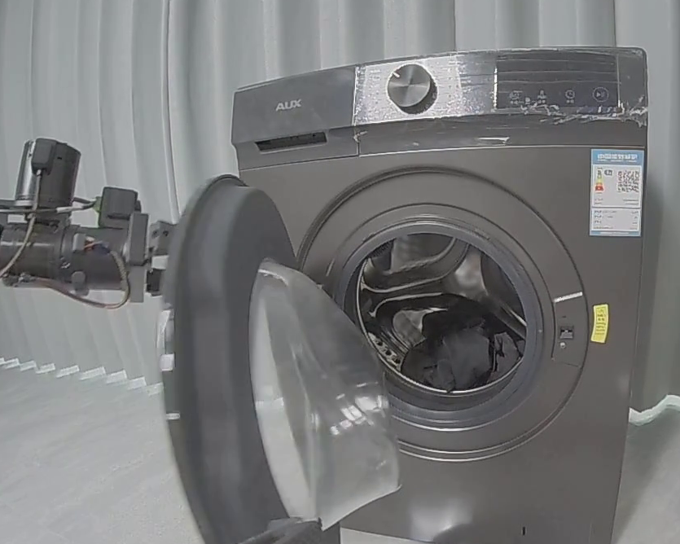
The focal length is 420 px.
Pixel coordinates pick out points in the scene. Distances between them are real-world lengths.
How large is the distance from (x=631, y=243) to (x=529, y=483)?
419mm

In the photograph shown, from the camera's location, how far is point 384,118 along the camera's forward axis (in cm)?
54.3

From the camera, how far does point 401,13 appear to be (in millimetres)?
1001

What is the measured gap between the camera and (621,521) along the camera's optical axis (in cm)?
61.5

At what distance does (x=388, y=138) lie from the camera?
553mm

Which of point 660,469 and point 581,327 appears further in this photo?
point 660,469

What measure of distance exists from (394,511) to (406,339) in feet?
1.111

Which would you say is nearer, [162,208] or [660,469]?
[660,469]

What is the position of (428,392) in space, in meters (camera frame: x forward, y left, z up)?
(0.698, -0.143, -0.206)

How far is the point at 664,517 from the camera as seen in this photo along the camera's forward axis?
57.8 centimetres

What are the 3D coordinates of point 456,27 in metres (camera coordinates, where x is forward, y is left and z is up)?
(0.978, -0.247, 0.624)

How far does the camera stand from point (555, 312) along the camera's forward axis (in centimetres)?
51.0

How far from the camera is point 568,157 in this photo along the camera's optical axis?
1.483 feet

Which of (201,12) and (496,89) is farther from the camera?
(201,12)

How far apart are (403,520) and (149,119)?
1.384m

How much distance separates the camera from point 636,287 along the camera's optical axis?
1.451 ft

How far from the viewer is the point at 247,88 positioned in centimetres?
65.2

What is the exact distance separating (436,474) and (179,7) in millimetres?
1457

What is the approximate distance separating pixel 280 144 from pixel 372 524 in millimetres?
693

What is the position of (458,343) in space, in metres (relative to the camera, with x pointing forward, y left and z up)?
(0.727, -0.203, -0.126)

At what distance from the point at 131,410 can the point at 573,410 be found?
5.084ft

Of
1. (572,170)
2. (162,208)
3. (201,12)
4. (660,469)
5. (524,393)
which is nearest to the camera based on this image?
(572,170)

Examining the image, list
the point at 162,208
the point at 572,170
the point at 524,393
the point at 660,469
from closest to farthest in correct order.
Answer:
1. the point at 572,170
2. the point at 524,393
3. the point at 660,469
4. the point at 162,208
